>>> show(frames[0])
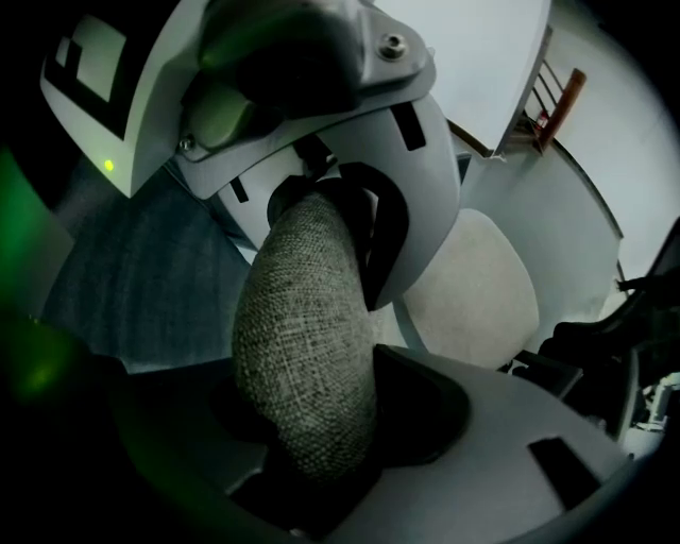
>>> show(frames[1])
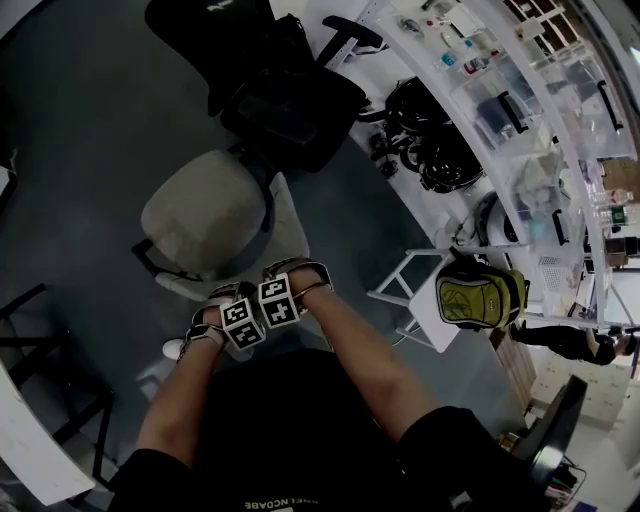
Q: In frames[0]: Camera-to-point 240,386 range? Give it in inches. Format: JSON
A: {"value_in": 1.8}
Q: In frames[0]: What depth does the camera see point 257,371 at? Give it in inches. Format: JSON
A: {"value_in": 1.9}
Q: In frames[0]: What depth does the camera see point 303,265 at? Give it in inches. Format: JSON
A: {"value_in": 2.5}
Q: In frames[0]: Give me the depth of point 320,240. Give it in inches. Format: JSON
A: {"value_in": 2.8}
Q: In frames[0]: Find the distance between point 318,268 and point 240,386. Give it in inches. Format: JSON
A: {"value_in": 2.3}
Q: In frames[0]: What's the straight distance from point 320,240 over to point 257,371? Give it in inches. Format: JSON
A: {"value_in": 2.3}
